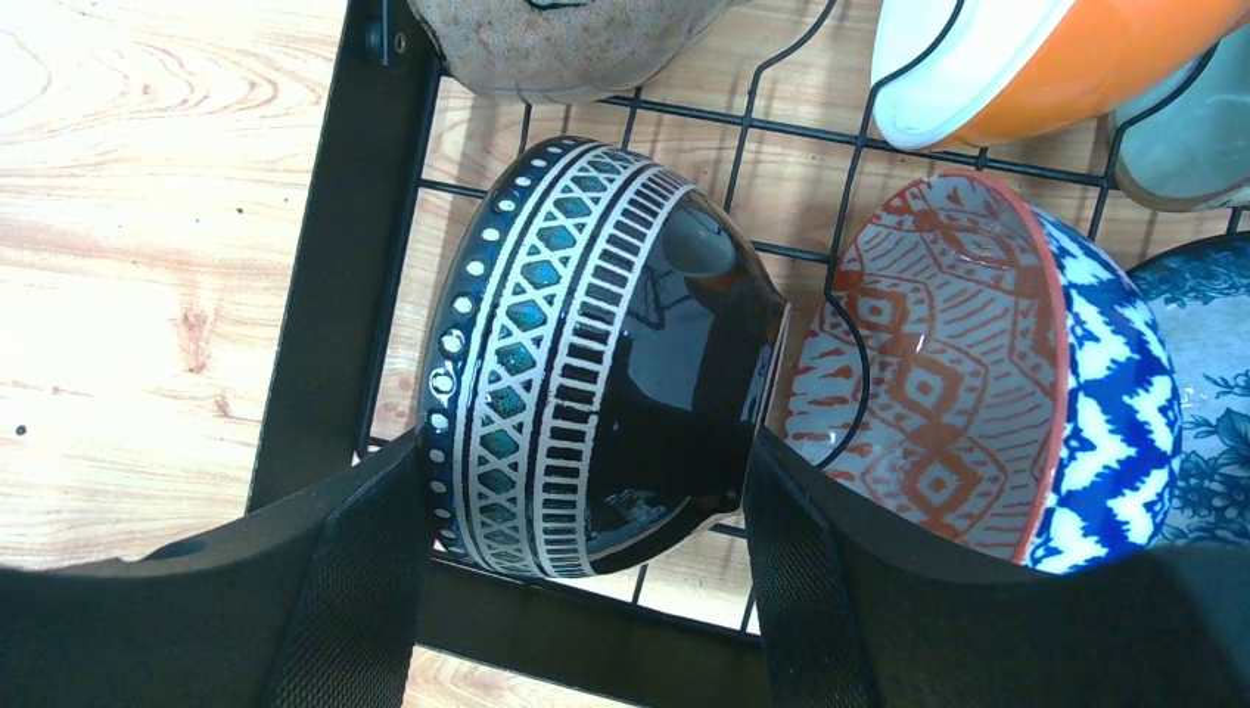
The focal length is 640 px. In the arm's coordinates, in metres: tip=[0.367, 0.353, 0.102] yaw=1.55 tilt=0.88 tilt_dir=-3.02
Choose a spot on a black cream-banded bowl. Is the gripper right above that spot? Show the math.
Black cream-banded bowl: at (605, 339)
Going straight down, the gripper lands at: (594, 433)
Error right in the picture ≈ 0.011 m
Error up in the picture ≈ 0.021 m
Picture right, in the arm's axes = (cos(yaw), sin(yaw)) = (cos(1.55), sin(1.55)) = (0.021, 1.000)
Picture up, in the arm's axes = (-sin(yaw), cos(yaw)) = (-1.000, 0.021)
Move = error right × picture right + error up × picture up = 0.011 × (0.021, 1.000) + 0.021 × (-1.000, 0.021) = (-0.021, 0.011) m
Goal = tip + move = (0.367, 0.353) + (-0.021, 0.011) = (0.346, 0.364) m
Distance to move = √((-0.021)² + 0.011²) = 0.024 m
Lined up (within 0.02 m)? 0.024 ≥ 0.02, so no
